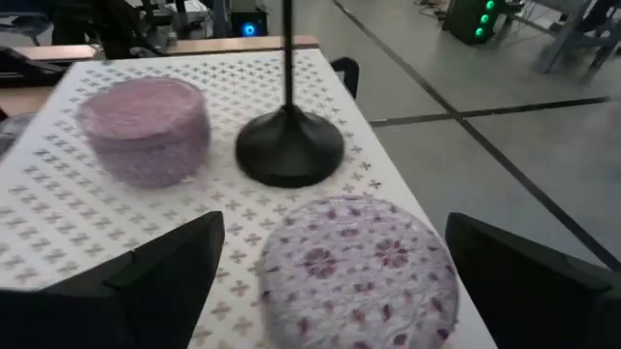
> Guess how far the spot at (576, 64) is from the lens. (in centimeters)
274.8
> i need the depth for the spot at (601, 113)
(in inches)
85.3
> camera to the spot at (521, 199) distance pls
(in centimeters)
153.9
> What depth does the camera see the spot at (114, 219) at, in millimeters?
156
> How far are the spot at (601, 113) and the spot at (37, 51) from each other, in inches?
118.2
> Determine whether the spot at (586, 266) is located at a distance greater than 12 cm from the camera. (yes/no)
no
